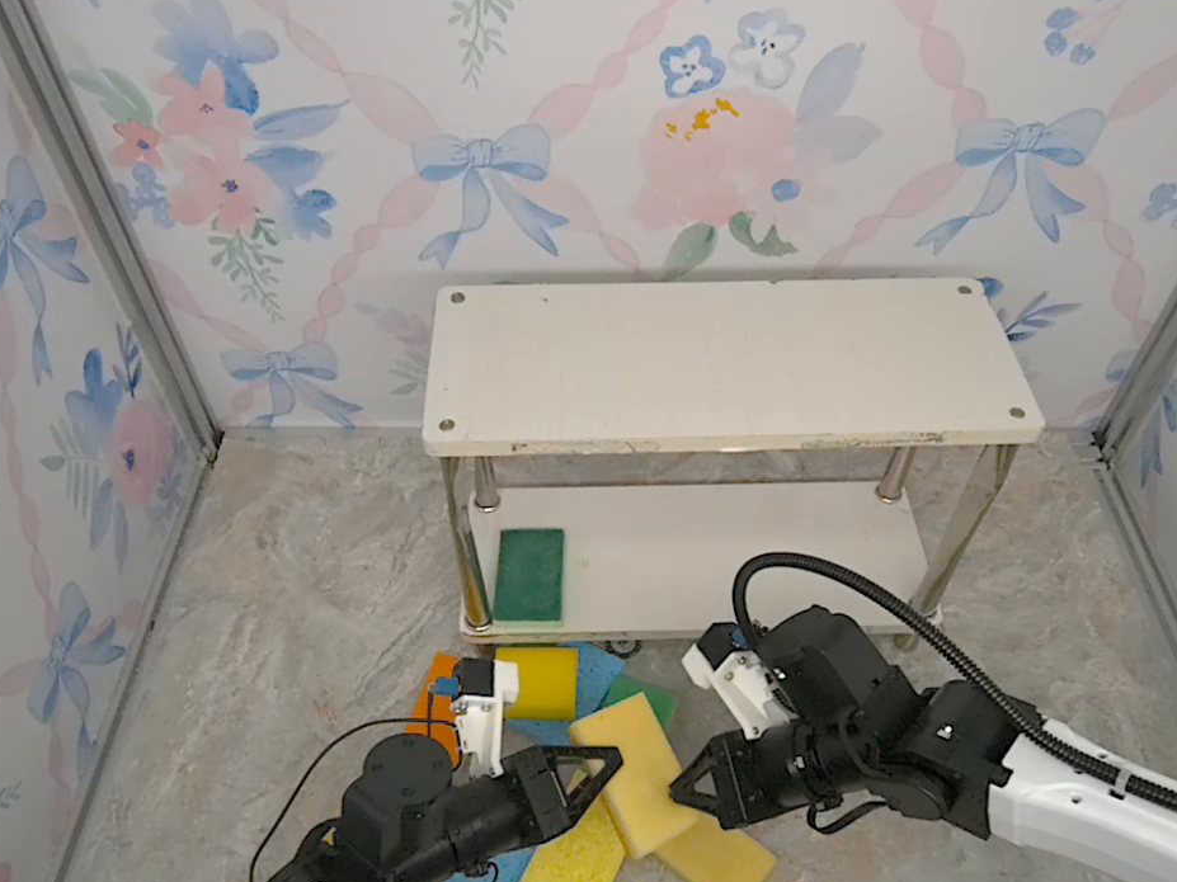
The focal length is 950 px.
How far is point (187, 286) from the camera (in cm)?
109.6
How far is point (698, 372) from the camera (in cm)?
79.8
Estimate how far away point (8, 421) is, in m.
0.86
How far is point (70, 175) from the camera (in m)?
0.95
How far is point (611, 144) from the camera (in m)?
0.98
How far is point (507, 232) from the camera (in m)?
1.05
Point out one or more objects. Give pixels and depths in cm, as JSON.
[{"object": "dark green scouring sponge", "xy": [530, 566], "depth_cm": 99.7}]
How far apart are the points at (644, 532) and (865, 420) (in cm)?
34.2
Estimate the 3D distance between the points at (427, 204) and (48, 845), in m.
0.76
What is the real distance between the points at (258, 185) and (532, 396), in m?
0.45
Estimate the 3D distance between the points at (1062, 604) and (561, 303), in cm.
66.3
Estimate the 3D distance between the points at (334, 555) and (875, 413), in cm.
65.2
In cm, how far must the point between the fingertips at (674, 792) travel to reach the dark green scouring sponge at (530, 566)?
32.1
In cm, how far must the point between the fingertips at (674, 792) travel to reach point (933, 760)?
26.2
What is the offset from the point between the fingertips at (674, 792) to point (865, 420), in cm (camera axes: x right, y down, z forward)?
15.3, -29.9, -0.1
